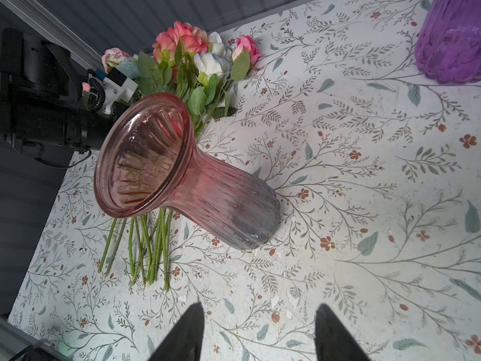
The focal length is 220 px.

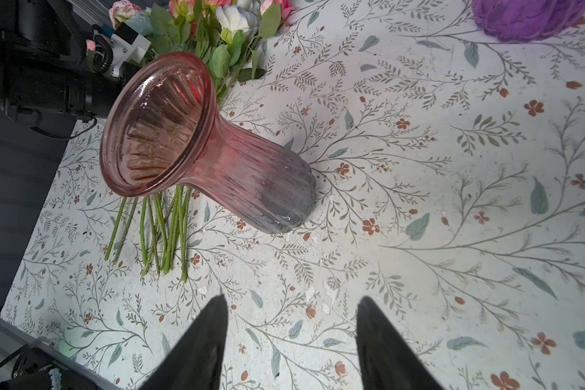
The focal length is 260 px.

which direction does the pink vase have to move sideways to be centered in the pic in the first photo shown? Right
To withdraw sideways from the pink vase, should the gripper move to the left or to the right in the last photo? Right
